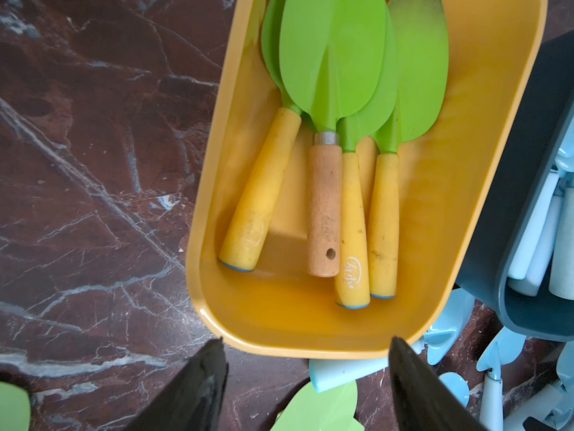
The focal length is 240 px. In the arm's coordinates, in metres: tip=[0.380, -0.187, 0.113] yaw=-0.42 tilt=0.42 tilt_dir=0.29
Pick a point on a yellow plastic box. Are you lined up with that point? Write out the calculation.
Yellow plastic box: at (272, 310)
Spot straight below the gripper: (265, 260)
Gap right in the image ≈ -0.002 m
Gap up in the image ≈ -0.021 m
Image right, in the arm's axes = (cos(yaw), sin(yaw)) = (cos(-0.42), sin(-0.42)) = (0.913, -0.408)
Image up, in the arm's axes = (-sin(yaw), cos(yaw)) = (0.408, 0.913)
Move = gap right * image right + gap up * image up = -0.002 * (0.913, -0.408) + (-0.021) * (0.408, 0.913) = (-0.010, -0.018) m
Goal = tip + move = (0.380, -0.187) + (-0.010, -0.018) = (0.370, -0.205) m
Distance to move = sqrt((-0.010)^2 + (-0.018)^2) = 0.021 m
Lined up (within 0.02 m)? 0.021 >= 0.02, so no
